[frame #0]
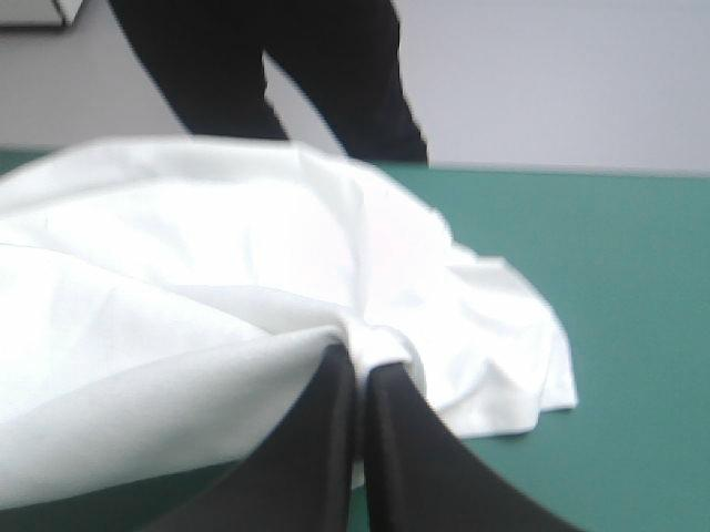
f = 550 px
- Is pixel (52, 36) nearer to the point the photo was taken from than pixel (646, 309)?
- no
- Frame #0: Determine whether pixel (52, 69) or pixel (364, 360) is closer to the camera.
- Going with pixel (364, 360).
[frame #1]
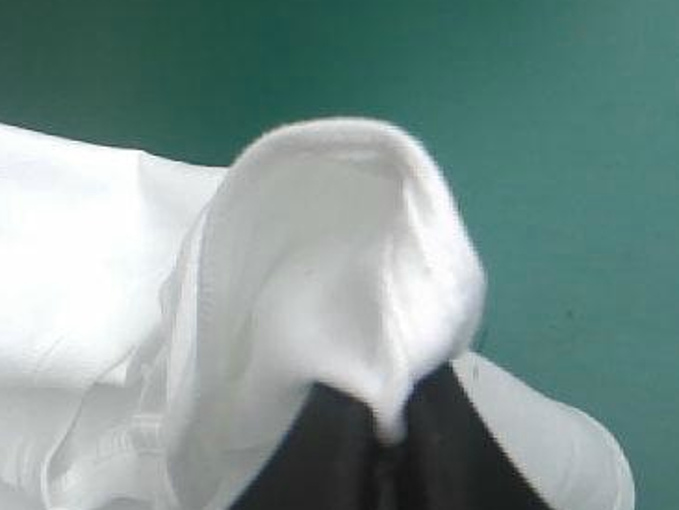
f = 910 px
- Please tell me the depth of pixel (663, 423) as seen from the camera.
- Pixel (663, 423) sits about 35.7 centimetres away.
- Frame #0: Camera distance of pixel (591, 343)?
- Depth: 37.3 centimetres.
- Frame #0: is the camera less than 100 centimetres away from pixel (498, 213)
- yes
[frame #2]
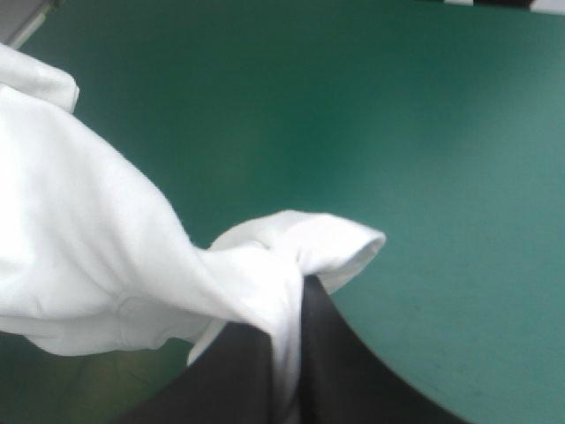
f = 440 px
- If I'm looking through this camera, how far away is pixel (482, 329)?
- Approximately 41.8 centimetres.
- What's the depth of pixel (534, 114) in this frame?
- 52.7 centimetres from the camera.
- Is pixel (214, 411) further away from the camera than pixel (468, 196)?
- no
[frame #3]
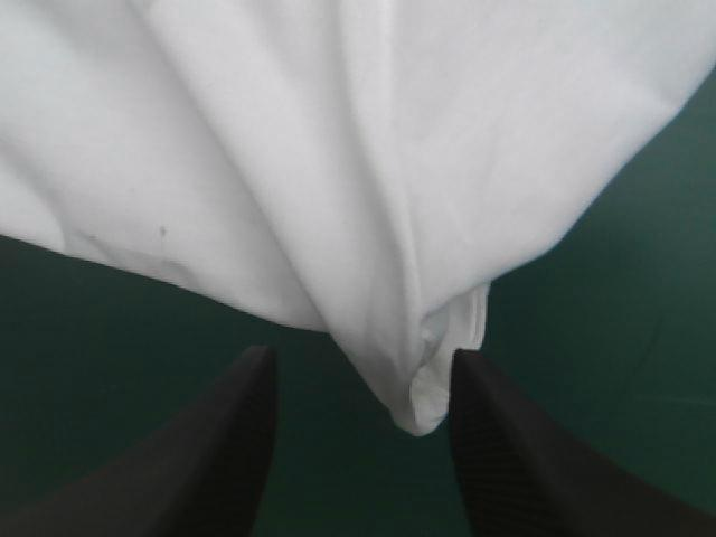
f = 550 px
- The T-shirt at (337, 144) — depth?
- I'd estimate 15.5 centimetres.
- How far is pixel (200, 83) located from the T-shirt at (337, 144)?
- Around 4.2 centimetres.
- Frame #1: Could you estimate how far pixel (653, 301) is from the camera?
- About 37.0 centimetres from the camera.
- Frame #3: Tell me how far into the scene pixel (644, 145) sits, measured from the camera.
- Close to 14.7 centimetres.
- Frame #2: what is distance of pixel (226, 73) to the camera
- That's 64.8 centimetres.
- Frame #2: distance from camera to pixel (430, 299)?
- Roughly 43.9 centimetres from the viewpoint.
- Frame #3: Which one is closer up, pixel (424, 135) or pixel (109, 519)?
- Looks like pixel (109, 519).
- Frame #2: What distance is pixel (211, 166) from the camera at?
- The camera is 56.9 centimetres from pixel (211, 166).
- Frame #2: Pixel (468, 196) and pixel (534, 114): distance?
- About 14.2 centimetres apart.
